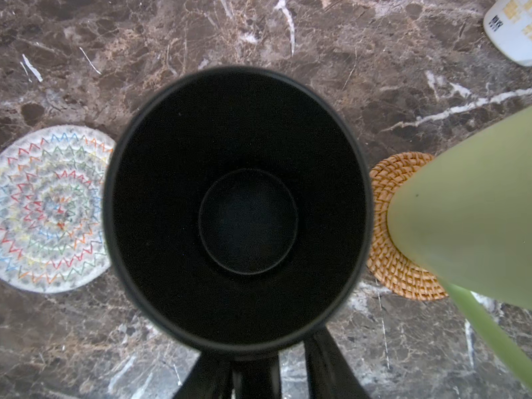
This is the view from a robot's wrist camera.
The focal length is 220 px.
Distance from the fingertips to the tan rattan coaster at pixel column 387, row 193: 0.131 m.
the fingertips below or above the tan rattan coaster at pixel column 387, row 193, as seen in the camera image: Below.
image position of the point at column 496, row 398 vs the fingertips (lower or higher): Lower.
